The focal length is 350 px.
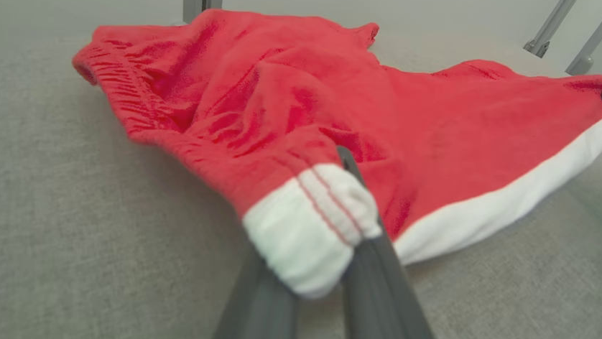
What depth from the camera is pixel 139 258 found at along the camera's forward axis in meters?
0.15

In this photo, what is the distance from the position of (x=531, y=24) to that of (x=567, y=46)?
247mm

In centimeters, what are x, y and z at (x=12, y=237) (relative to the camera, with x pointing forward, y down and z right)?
(14.2, 2.6, -11.0)

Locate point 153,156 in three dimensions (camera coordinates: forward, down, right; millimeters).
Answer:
(184, -7, -74)

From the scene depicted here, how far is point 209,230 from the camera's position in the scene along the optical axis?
0.530 ft

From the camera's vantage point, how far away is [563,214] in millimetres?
228

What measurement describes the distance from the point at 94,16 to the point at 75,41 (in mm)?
315

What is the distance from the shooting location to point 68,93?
208 mm

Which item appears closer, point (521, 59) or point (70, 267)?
point (70, 267)

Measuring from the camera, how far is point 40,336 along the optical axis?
0.12m

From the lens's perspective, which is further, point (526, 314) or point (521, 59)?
point (521, 59)

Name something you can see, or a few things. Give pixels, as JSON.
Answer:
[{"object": "garment", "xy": [315, 103]}]

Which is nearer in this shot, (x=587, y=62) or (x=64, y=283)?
(x=64, y=283)

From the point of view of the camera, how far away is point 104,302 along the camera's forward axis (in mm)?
134

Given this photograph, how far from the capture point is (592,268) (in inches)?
7.95

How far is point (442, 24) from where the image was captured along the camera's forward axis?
810mm

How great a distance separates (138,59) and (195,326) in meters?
0.13

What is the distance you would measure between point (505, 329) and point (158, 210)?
0.17 m
